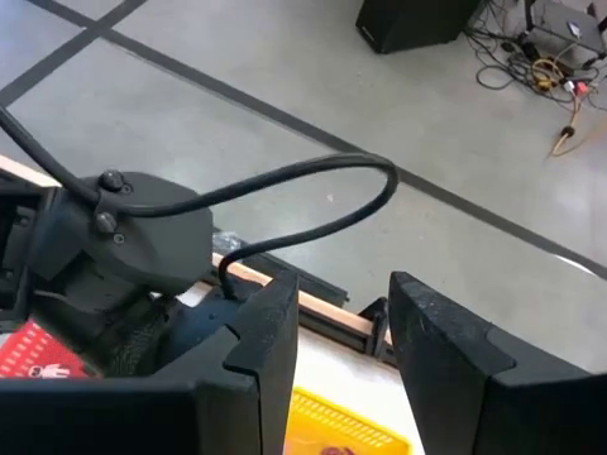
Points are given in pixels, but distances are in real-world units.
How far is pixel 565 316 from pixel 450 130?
996 mm

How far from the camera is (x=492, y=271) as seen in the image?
5.499 ft

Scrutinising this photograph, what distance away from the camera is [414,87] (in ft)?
7.037

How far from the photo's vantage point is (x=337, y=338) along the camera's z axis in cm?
50.0

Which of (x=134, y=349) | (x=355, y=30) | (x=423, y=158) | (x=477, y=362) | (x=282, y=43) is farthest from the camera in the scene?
(x=355, y=30)

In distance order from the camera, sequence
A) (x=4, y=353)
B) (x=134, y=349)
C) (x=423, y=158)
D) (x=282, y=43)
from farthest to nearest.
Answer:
(x=282, y=43) → (x=423, y=158) → (x=4, y=353) → (x=134, y=349)

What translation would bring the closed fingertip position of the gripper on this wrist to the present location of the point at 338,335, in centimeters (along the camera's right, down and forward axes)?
(2.9, 11.3, 39.1)

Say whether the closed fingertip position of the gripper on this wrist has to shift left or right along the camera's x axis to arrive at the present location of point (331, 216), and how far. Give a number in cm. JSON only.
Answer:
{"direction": "right", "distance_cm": 9.9}

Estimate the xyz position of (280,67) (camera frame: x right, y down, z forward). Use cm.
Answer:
(-11.2, -77.6, 200.5)

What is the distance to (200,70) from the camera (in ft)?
6.179

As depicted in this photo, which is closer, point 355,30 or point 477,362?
point 477,362

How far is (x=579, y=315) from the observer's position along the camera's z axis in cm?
166.5

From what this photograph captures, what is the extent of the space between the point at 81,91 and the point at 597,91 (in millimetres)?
2875

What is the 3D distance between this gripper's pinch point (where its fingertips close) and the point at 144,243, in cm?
13.9

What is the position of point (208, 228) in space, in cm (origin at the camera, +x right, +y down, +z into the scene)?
(-5.5, 0.0, 24.0)

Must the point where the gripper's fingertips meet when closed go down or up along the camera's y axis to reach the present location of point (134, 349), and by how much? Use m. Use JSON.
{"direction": "down", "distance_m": 0.055}

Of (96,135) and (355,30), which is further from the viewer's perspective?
(355,30)

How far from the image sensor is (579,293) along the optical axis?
1.717m

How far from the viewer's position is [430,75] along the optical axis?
2.227 meters

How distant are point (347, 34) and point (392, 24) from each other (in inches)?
11.53

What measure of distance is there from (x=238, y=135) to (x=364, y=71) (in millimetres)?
822

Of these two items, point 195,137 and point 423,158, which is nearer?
point 195,137

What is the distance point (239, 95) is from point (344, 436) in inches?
65.54

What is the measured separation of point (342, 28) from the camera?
2.263 metres

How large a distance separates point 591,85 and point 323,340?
282.1 centimetres

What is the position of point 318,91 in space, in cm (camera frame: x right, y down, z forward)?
(7.1, -65.0, 197.5)

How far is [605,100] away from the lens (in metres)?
2.477
